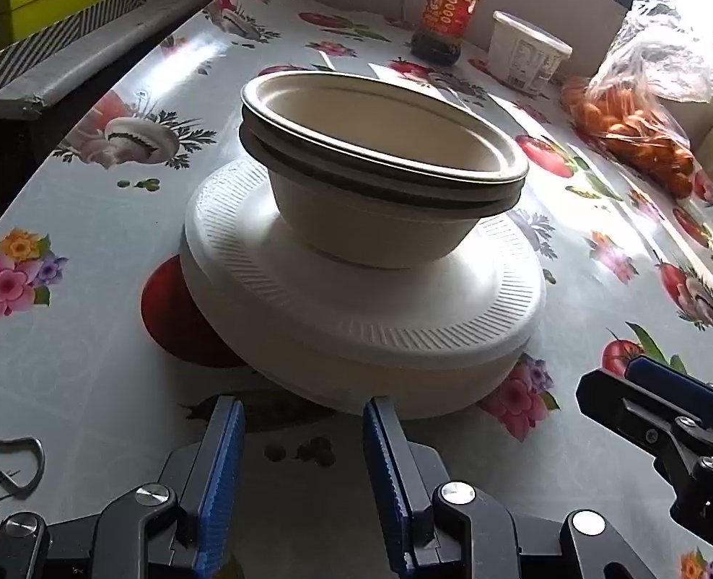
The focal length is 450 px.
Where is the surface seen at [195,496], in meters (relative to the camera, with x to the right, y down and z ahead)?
(-0.031, 0.041, 0.076)

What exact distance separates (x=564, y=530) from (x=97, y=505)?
14.1 cm

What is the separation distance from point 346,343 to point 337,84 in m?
0.154

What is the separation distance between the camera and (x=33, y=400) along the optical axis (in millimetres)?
134

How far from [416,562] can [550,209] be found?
31.9 centimetres

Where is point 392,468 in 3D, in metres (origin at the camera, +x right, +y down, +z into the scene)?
(0.008, 0.038, 0.089)

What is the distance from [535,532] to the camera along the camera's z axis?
0.071 m

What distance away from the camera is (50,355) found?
0.485ft

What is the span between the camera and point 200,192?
0.199 meters

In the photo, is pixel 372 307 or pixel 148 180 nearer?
pixel 372 307

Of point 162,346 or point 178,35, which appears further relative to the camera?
point 178,35

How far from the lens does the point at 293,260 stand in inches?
7.48

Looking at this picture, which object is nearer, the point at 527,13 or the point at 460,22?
the point at 460,22

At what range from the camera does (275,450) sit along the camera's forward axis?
0.154 m

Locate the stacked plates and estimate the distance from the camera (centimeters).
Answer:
(360, 311), 17.4 centimeters

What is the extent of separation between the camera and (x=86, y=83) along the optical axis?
1.128ft

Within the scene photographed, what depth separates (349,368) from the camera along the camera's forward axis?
148 millimetres

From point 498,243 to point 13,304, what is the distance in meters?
0.245
